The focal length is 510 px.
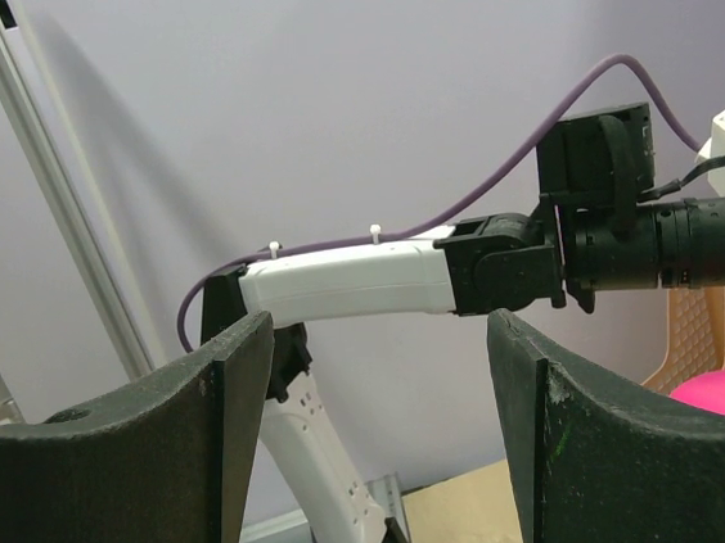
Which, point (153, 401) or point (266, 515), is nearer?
point (153, 401)

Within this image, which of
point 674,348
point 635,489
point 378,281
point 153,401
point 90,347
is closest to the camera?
point 635,489

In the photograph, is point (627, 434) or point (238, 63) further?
point (238, 63)

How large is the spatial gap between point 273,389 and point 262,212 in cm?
39.4

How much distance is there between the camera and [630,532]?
0.219ft

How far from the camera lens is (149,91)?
0.75 metres

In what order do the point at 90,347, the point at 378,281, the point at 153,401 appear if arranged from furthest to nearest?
1. the point at 90,347
2. the point at 378,281
3. the point at 153,401

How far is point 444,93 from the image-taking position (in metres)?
0.74

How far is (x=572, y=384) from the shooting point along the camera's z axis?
8.7 cm

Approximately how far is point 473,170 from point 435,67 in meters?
0.16

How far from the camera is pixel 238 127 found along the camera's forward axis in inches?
29.68

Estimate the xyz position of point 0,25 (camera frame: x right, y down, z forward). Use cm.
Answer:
(-48.7, -33.2, 68.9)

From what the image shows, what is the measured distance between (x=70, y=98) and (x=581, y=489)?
2.848 ft

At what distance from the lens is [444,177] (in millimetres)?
763

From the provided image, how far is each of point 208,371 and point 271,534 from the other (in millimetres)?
823

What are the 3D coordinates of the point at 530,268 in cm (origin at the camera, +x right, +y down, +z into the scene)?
(11.0, -0.2, 32.6)

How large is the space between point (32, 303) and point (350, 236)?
1.719 ft

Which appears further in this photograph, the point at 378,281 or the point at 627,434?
the point at 378,281

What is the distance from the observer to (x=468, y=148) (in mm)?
754

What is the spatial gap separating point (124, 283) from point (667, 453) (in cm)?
82.1

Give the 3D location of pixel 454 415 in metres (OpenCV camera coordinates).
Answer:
(0.152, 0.237, 0.827)

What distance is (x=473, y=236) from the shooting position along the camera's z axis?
34.4cm

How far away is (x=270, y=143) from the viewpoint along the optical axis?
2.485ft
